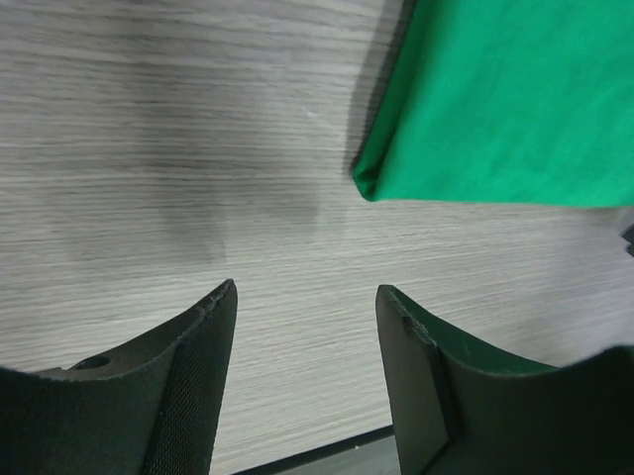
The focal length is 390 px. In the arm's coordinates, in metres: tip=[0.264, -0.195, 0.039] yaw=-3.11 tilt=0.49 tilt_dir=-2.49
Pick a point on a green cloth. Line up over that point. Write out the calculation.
Green cloth: at (507, 108)
Spot straight below the gripper: (285, 250)
Offset right in the image ≈ 0.091 m
Offset up in the image ≈ 0.056 m
Image right, in the arm's axes = (cos(yaw), sin(yaw)) = (cos(-3.11), sin(-3.11)) = (-1.000, -0.032)
Image up, in the arm's axes = (-sin(yaw), cos(yaw)) = (0.032, -1.000)
Move = offset right × image right + offset up × image up = 0.091 × (-1.000, -0.032) + 0.056 × (0.032, -1.000) = (-0.089, -0.059) m
New position = tip + move = (0.264, -0.195) + (-0.089, -0.059) = (0.175, -0.254) m
Length of the move = √((-0.089)² + (-0.059)²) = 0.107 m
Already lined up (within 0.02 m)? 0.107 ≥ 0.02, so no
